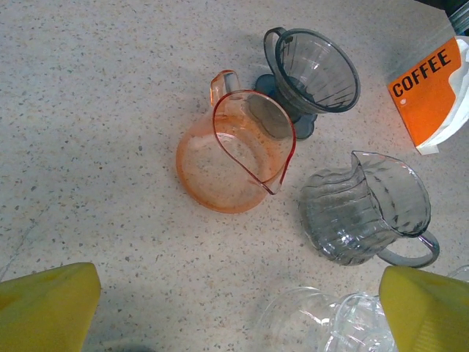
Along the tool axis, the orange pitcher sits beyond the tool tip by 23.4 centimetres.
